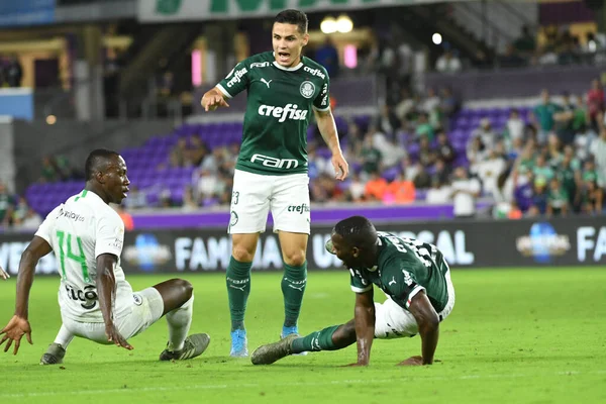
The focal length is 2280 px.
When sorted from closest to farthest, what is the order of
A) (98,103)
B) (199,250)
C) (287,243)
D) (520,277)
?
(287,243) → (520,277) → (199,250) → (98,103)

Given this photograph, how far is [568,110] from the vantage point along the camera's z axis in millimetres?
46000

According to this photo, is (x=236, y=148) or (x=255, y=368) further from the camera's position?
(x=236, y=148)

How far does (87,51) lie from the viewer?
67.1 meters

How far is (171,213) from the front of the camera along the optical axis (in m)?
48.1

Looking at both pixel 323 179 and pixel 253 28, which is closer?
pixel 323 179

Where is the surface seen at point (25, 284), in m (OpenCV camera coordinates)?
(-1.83, 0.54, 15.03)

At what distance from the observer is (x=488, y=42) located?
6125 cm

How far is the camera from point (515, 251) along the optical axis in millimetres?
39750

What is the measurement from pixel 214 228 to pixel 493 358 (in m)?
26.2

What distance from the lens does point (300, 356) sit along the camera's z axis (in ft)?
55.8

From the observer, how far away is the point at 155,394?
494 inches

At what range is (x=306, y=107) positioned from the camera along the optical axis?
56.8ft

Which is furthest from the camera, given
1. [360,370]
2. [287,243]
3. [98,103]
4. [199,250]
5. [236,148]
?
[98,103]

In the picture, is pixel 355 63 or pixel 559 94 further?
pixel 355 63

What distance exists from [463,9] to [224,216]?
18629 mm

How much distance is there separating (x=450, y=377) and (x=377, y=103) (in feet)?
142

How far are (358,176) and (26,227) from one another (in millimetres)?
7206

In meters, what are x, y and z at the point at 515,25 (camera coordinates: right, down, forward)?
(5.68, -4.71, 61.03)

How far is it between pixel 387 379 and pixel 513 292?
55.9 feet

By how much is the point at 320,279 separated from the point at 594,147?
24.5ft

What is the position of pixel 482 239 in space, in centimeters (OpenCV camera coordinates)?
(314, 66, 3997)

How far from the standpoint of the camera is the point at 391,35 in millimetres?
61187
